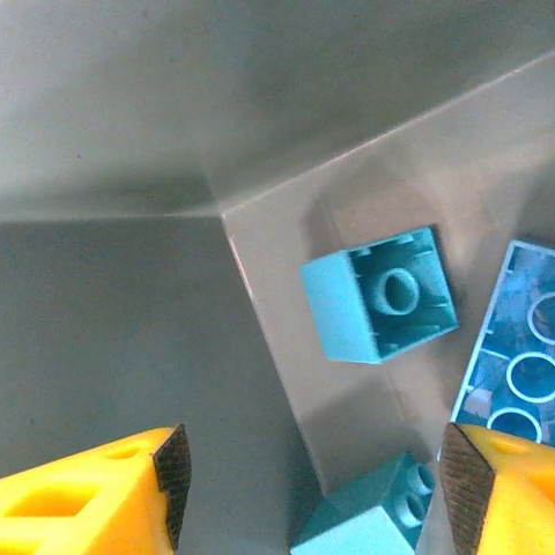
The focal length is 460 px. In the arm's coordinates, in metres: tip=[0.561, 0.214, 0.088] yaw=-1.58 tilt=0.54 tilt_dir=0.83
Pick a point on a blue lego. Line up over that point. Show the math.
Blue lego: at (377, 295)
Going straight down, the gripper lands at: (390, 365)
Error right in the picture ≈ 0.000 m
Error up in the picture ≈ 0.026 m
Picture right, in the arm's axes = (cos(yaw), sin(yaw)) = (cos(-1.58), sin(-1.58)) = (-0.009, -1.000)
Picture up, in the arm's axes = (-sin(yaw), cos(yaw)) = (1.000, -0.009)
Move = error right × picture right + error up × picture up = 0.000 × (-0.009, -1.000) + 0.026 × (1.000, -0.009) = (0.026, 0.000) m
Target = tip + move = (0.561, 0.214) + (0.026, 0.000) = (0.587, 0.214) m
Distance to move = √(0.026² + 0.000²) = 0.026 m
Lined up already (within 0.02 m)? 0.026 ≥ 0.02, so no
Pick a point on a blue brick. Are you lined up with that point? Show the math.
Blue brick: at (375, 515)
Going straight down, the gripper lands at: (390, 365)
Error right in the picture ≈ 0.003 m
Error up in the picture ≈ -0.034 m
Picture right, in the arm's axes = (cos(yaw), sin(yaw)) = (cos(-1.58), sin(-1.58)) = (-0.009, -1.000)
Picture up, in the arm's axes = (-sin(yaw), cos(yaw)) = (1.000, -0.009)
Move = error right × picture right + error up × picture up = 0.003 × (-0.009, -1.000) + (-0.034) × (1.000, -0.009) = (-0.034, -0.003) m
Target = tip + move = (0.561, 0.214) + (-0.034, -0.003) = (0.527, 0.211) m
Distance to move = √((-0.034)² + (-0.003)²) = 0.034 m
Lined up (within 0.02 m)? 0.034 ≥ 0.02, so no
